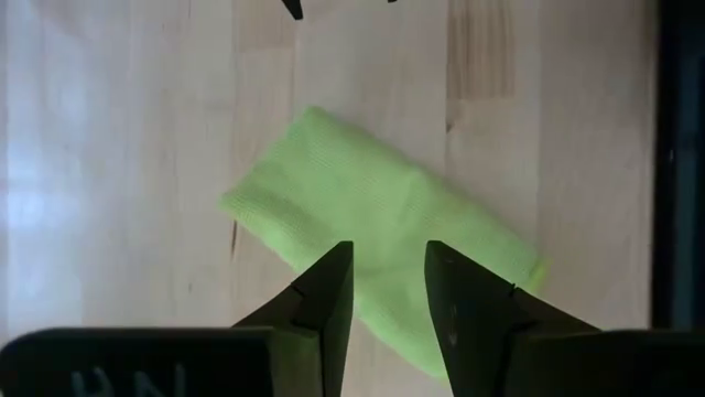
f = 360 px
<question>side-to-side offset of the lime green towel at (x=332, y=189) from fingertips
A) 0.024 m to the right B) 0.024 m to the left</question>
<answer>B</answer>
<question>how far ahead along the gripper direction is the lime green towel at (x=332, y=189)
A) 0.101 m B) 0.192 m</question>
<answer>A</answer>
